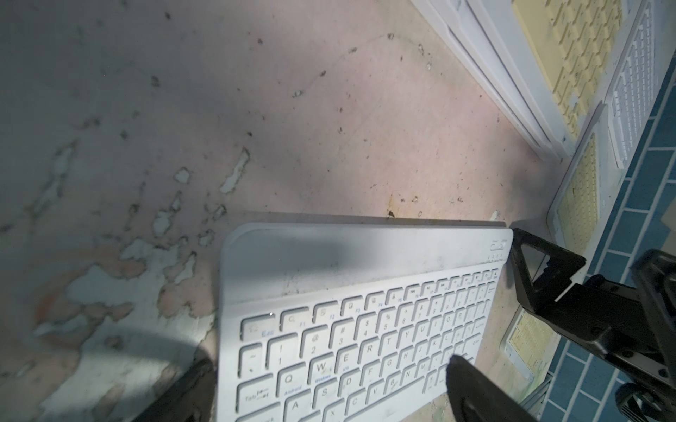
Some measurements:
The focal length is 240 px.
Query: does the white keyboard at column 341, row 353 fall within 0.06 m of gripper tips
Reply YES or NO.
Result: YES
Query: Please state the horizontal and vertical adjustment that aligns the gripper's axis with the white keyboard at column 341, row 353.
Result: right 0.006 m, down 0.025 m
